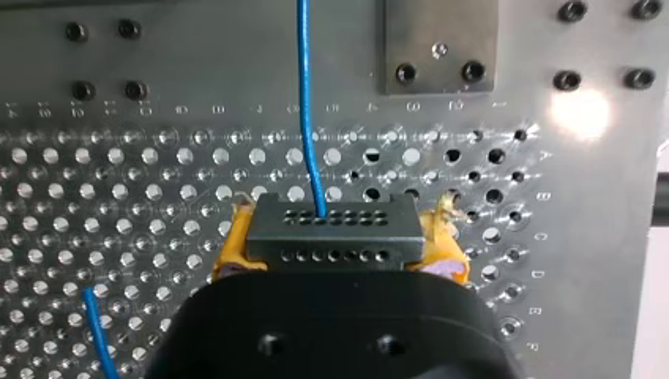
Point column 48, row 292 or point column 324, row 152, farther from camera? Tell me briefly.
Point column 48, row 292, by depth.
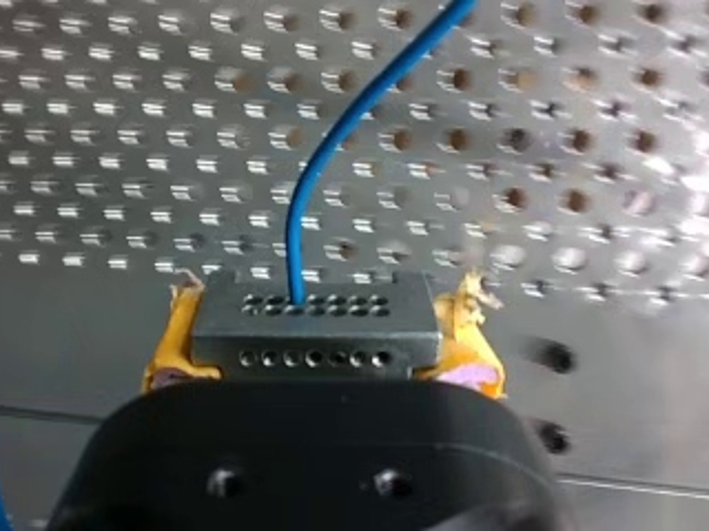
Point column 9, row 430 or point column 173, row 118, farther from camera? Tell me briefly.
Point column 9, row 430, by depth.
